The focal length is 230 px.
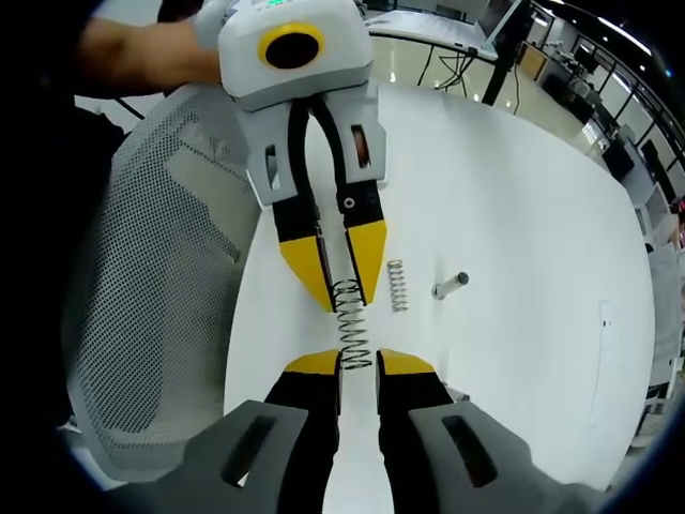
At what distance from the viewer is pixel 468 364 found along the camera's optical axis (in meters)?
0.194

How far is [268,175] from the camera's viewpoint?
0.376ft

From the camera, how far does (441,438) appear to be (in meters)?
0.040

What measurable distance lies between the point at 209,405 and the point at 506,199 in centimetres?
49.5

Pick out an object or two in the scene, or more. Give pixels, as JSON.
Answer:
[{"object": "mesh seatback", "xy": [160, 268]}]

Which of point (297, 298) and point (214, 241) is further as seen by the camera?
point (214, 241)

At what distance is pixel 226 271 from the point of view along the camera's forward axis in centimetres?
29.4

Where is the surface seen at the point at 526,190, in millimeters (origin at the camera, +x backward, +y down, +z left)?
(-284, -106, -291)

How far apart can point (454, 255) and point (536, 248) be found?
0.148 metres

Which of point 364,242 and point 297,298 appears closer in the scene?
point 364,242

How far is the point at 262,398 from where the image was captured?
0.596ft

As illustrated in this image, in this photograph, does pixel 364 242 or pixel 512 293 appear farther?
pixel 512 293

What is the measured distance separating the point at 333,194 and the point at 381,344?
179 millimetres

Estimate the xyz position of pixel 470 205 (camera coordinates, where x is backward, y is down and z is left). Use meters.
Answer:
(-0.267, -0.064, -0.158)

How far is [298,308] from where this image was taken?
0.218 meters

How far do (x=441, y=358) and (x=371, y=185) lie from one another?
0.596ft

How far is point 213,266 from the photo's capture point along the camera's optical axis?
26.5 centimetres

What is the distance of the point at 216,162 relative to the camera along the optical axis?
25.5cm
